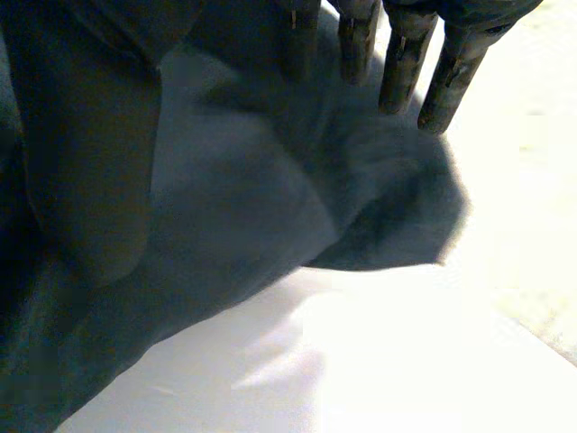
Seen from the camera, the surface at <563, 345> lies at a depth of 439 mm.
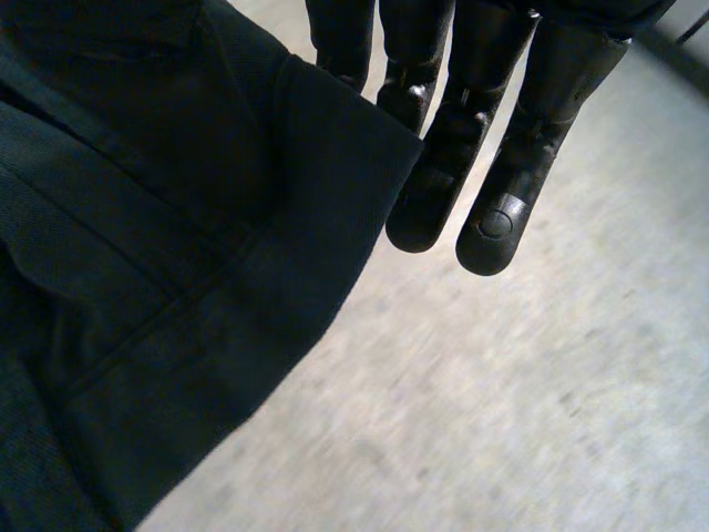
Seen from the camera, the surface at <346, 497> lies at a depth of 546 mm.
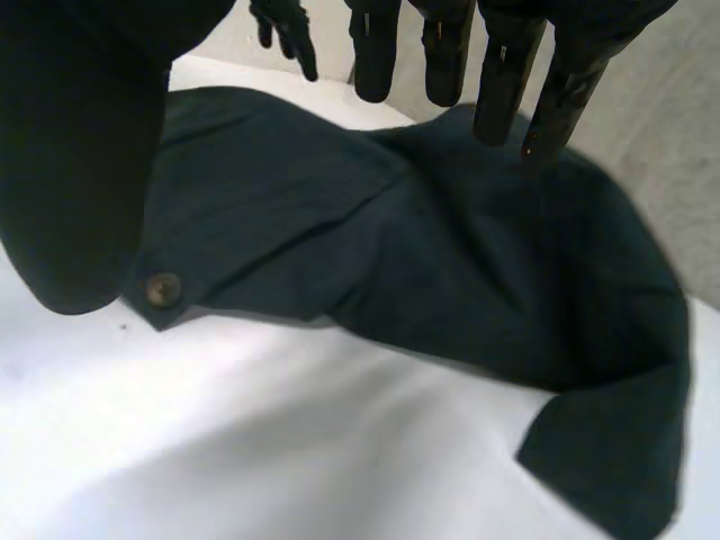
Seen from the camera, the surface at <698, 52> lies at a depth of 569 mm.
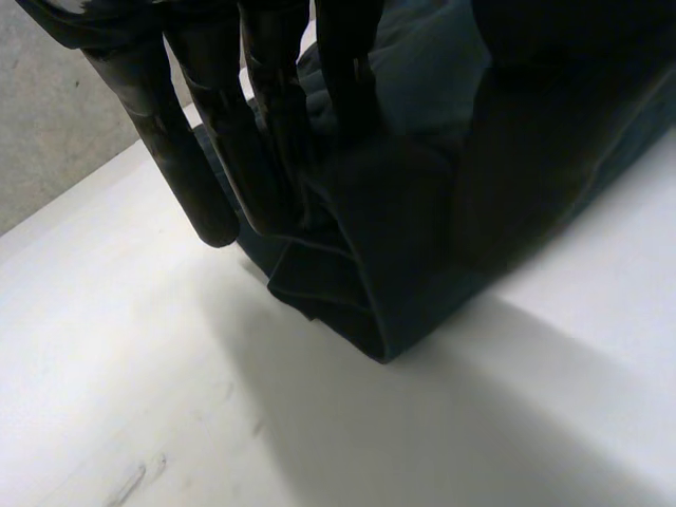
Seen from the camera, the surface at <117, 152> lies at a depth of 596 mm.
